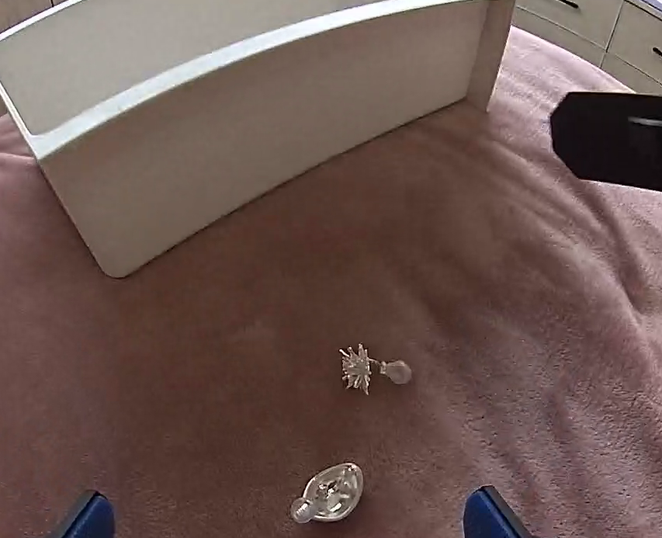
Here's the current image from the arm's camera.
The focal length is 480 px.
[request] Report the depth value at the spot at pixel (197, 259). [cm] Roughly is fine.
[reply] 23 cm
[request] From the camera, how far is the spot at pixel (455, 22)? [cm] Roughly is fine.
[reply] 26 cm
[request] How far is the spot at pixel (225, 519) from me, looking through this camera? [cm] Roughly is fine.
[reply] 15 cm
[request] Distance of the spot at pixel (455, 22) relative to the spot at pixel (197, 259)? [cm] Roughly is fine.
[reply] 21 cm
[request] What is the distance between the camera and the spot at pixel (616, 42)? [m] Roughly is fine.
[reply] 1.00 m
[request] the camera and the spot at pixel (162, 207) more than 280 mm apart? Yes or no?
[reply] No
